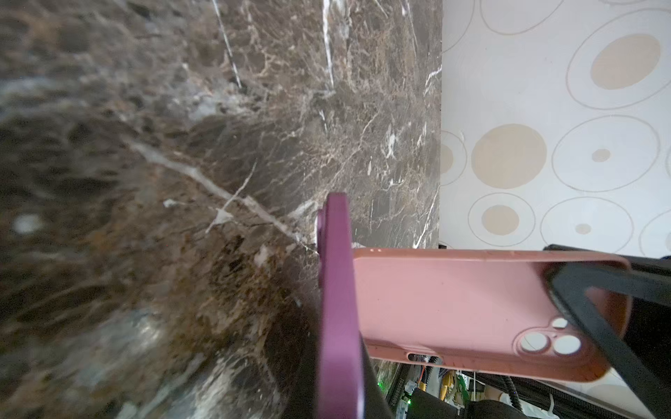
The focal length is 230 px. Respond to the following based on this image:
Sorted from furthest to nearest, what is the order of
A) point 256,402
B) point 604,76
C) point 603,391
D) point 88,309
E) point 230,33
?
point 603,391, point 604,76, point 256,402, point 230,33, point 88,309

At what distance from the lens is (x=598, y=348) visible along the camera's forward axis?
120 millimetres

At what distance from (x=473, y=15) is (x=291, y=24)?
400mm

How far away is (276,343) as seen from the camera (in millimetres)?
119

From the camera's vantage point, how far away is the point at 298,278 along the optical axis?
129 mm

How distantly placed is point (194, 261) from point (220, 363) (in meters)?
0.042

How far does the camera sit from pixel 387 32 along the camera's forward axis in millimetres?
192

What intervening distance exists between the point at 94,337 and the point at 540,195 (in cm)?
53.7

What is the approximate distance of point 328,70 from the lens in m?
0.135

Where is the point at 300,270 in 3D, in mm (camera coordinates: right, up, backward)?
(-18, -31, -129)

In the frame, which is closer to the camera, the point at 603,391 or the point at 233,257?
the point at 233,257

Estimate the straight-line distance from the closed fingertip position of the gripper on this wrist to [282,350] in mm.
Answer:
42

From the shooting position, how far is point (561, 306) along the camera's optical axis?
0.126 metres

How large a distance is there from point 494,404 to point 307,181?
30.9 centimetres

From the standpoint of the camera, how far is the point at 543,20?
1.069ft

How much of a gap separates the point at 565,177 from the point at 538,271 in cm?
36.7

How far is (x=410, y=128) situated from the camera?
0.848 ft

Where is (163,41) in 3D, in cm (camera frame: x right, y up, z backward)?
(-5.1, 4.7, -7.0)

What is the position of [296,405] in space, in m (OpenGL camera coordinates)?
(-0.008, -0.042, -0.054)

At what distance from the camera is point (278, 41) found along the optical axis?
0.343ft

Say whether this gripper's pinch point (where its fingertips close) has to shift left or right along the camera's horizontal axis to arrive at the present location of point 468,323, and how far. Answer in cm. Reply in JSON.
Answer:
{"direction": "right", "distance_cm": 8.3}

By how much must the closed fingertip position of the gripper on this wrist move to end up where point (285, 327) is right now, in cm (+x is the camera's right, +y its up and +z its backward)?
(-2.4, -0.7, -2.9)

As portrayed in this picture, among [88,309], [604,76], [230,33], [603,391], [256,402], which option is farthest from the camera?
[603,391]

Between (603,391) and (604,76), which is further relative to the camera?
(603,391)

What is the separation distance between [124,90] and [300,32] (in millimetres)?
82

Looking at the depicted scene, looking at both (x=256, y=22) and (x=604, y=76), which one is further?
(x=604, y=76)

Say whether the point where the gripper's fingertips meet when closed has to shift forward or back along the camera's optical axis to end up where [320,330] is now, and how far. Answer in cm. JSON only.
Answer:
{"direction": "back", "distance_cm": 3.8}
